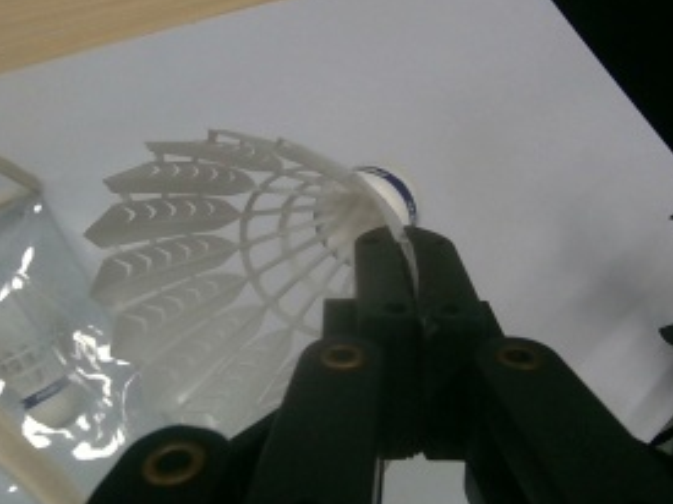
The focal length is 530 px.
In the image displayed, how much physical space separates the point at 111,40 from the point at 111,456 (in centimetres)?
32.1

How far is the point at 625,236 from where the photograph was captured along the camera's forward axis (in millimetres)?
508

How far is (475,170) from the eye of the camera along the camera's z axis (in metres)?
0.48

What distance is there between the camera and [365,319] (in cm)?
8.3

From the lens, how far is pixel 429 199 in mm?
453

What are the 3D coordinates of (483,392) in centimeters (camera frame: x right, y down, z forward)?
(1.9, 1.8, 6.9)

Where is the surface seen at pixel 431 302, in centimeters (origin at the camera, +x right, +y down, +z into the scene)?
(1.6, 0.8, 8.6)

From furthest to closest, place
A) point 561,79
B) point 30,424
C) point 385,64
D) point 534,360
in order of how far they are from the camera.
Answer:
1. point 561,79
2. point 385,64
3. point 30,424
4. point 534,360

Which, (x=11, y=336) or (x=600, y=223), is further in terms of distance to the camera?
(x=600, y=223)

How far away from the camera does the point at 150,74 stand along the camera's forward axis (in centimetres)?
41.1

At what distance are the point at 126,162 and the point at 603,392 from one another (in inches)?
16.59

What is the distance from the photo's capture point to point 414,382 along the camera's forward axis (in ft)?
0.27

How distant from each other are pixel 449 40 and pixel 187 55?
260 mm

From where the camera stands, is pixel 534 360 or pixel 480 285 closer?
pixel 534 360

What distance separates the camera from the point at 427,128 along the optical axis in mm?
479

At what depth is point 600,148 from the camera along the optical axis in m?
0.54

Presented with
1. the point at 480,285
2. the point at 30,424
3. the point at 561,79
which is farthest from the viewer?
the point at 561,79

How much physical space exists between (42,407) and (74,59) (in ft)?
0.82

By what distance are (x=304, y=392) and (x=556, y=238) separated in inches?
18.28

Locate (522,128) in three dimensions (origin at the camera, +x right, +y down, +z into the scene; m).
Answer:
(0.183, -0.122, 0.515)

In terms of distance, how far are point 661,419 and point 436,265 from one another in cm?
45.7

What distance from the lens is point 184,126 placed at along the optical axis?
1.329ft

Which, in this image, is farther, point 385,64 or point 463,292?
point 385,64
